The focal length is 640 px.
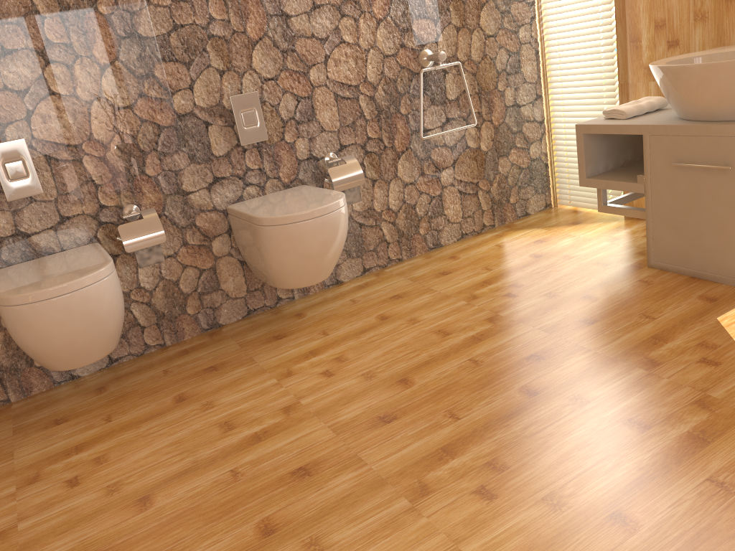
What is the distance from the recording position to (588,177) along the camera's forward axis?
8.87ft

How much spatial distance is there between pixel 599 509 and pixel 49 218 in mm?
2047

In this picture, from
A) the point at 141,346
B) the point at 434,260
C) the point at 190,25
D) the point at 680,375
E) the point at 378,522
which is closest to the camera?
the point at 378,522

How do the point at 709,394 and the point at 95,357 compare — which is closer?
the point at 709,394

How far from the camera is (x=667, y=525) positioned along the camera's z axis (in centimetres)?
130

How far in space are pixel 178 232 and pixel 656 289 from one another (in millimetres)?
1858

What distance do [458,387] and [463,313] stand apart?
55 cm

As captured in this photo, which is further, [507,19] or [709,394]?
[507,19]

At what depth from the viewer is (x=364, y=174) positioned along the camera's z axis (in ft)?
9.64

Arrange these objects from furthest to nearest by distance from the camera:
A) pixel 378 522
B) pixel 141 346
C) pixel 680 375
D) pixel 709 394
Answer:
pixel 141 346 → pixel 680 375 → pixel 709 394 → pixel 378 522

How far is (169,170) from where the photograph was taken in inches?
98.5

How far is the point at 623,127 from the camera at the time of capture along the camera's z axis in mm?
2455

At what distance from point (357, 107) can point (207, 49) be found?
69 cm

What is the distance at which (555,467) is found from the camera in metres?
1.52

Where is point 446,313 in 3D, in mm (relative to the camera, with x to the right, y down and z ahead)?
(309, 150, 2480)

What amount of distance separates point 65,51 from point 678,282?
2.38m

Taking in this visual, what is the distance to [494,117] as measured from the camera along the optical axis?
10.6ft

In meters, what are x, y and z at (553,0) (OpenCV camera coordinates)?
(0.93, -1.37, 3.16)

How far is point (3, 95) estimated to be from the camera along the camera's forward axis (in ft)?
7.16

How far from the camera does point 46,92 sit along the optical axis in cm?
224

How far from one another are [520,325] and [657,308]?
0.47 m

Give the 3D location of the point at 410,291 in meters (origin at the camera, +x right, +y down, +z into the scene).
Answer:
(0.19, 0.07, 2.77)

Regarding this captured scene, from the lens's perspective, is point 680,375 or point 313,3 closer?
point 680,375
